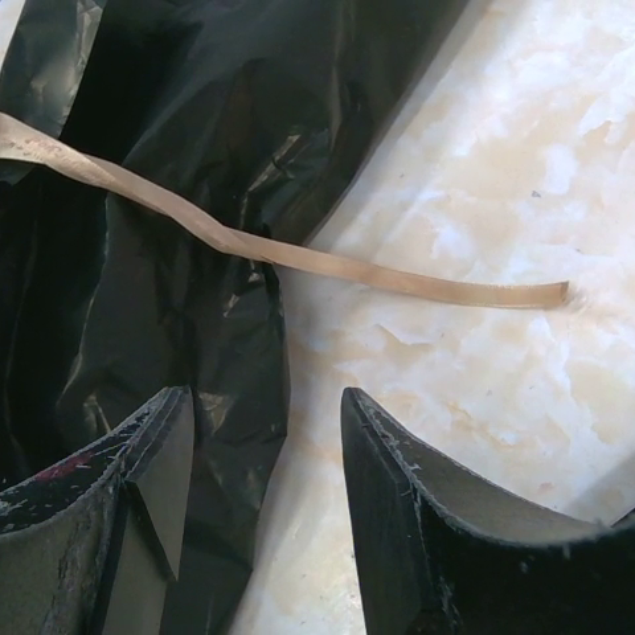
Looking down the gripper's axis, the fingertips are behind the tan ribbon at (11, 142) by 9.8 centimetres.
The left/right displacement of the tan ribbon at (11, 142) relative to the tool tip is 9.0 centimetres left.
